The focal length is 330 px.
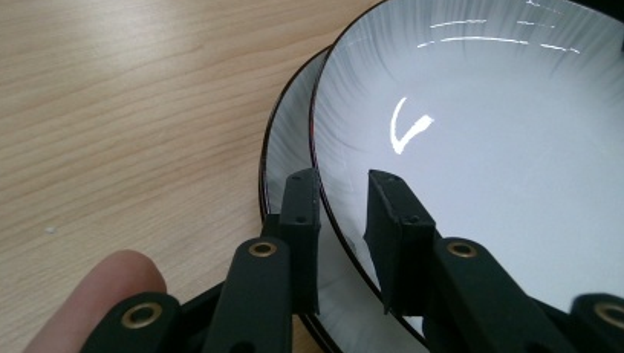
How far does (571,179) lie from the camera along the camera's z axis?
0.547ft

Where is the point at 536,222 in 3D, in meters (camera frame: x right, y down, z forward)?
(0.104, 0.021, 0.152)

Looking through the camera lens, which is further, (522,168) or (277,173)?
(522,168)

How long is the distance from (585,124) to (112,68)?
0.839 ft

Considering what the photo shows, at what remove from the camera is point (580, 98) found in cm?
18.2

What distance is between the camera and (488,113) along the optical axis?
18.0 cm

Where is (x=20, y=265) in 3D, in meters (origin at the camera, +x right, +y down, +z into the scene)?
(-0.105, 0.032, 0.119)

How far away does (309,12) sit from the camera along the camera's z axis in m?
0.231

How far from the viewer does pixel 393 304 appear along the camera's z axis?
3.08 inches

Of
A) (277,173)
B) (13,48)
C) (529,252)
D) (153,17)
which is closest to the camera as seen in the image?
(277,173)

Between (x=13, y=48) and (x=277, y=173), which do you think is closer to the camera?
(x=277, y=173)

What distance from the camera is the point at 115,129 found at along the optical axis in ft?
0.509

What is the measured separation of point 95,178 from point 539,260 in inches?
7.55

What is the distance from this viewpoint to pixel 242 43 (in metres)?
0.202

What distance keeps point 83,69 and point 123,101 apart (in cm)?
3.0

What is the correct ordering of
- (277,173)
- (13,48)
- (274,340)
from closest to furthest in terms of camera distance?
(274,340), (277,173), (13,48)

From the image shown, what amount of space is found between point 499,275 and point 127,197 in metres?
0.137

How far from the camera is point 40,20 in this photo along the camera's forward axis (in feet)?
0.589

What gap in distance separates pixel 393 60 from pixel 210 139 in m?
0.101

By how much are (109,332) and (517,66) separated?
219 mm

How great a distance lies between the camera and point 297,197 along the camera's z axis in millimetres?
84

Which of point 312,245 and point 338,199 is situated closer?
point 312,245

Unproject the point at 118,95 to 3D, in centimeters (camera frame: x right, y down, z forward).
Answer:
(-9.6, -4.0, 16.5)
